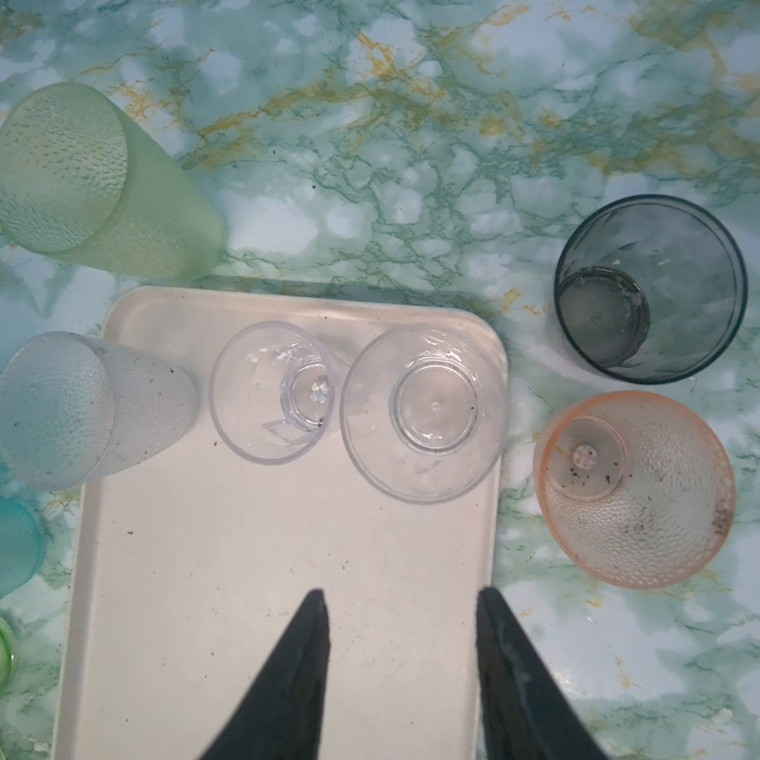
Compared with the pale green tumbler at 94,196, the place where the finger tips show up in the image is lower.
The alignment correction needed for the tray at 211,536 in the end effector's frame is 12.1cm to the left and 13.2cm down.
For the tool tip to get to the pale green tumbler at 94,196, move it 13.9cm to the left, 6.5cm up and 14.9cm forward.
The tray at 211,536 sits 22.9cm from the gripper's fingertips.
